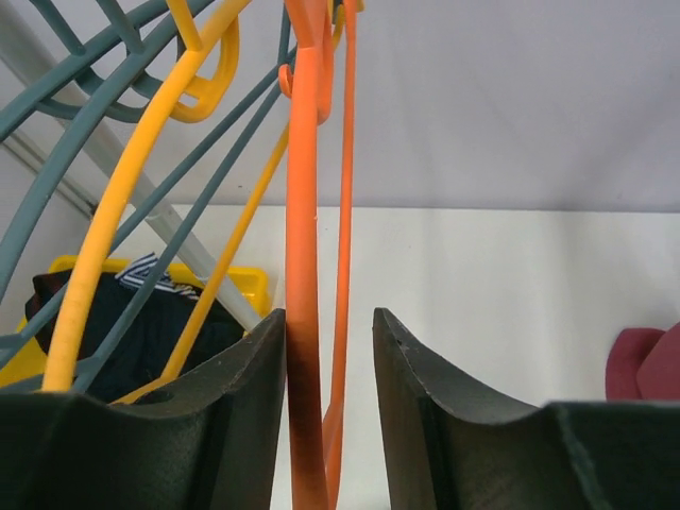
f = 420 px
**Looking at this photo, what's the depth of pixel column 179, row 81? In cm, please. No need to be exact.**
15 centimeters

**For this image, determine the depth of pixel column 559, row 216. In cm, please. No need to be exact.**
64 centimeters

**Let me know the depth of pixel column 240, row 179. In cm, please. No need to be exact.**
70 centimeters

